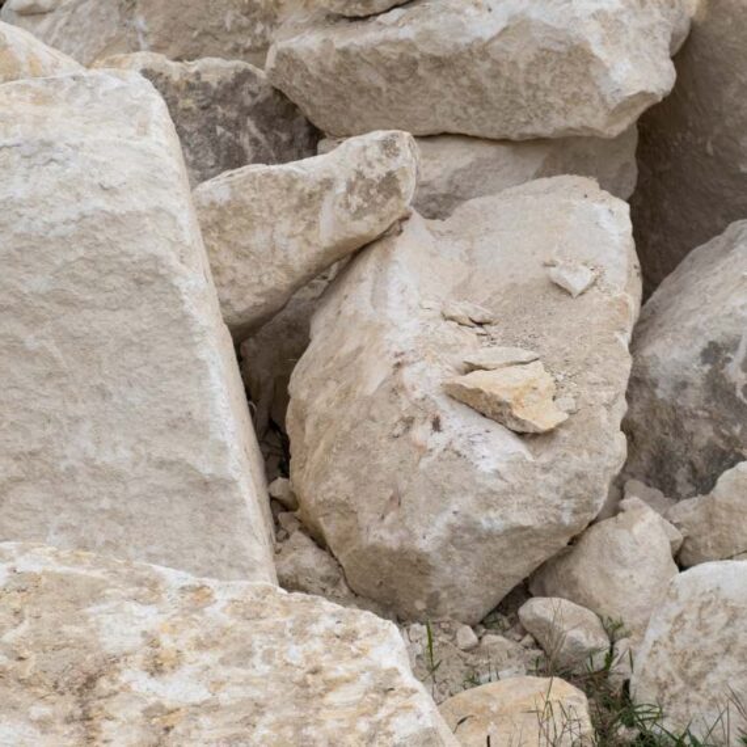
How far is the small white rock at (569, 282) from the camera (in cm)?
342.6
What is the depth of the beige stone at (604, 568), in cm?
312.3
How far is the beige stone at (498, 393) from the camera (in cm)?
306.1
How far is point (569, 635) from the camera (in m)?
2.998
